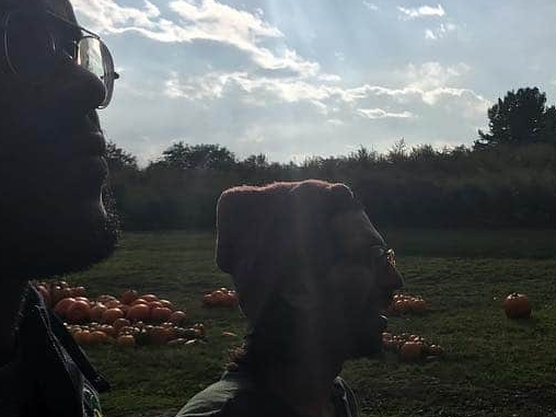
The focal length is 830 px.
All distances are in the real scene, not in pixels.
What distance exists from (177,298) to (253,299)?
38.9ft

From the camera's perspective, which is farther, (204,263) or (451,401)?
(204,263)

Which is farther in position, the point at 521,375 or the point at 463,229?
the point at 463,229

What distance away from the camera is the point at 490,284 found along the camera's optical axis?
15.1 metres

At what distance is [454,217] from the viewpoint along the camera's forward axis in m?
23.5

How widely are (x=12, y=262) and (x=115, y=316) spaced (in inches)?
432

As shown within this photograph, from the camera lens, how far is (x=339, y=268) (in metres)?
2.70

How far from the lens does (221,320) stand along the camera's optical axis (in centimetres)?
1273

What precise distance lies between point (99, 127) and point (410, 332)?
411 inches

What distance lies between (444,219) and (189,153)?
33.7 m

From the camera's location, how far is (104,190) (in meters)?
1.90

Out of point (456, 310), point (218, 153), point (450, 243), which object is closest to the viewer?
point (456, 310)

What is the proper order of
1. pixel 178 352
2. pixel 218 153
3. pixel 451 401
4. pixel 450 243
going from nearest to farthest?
pixel 451 401 < pixel 178 352 < pixel 450 243 < pixel 218 153

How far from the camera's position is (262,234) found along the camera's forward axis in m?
2.76

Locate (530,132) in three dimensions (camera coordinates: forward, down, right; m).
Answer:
(64.02, -5.88, 19.67)

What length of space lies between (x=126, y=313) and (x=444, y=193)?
13.5 m

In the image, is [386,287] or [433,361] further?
[433,361]

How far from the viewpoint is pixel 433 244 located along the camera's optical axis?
19886 millimetres

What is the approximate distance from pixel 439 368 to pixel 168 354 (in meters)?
3.45

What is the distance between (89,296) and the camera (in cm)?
1489

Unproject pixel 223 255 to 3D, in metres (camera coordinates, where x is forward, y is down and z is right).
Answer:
(2.90, 0.16, -0.19)

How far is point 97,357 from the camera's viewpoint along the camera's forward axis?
10855 mm

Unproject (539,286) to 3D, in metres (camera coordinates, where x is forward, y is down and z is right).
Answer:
(14.71, 1.40, 4.69)
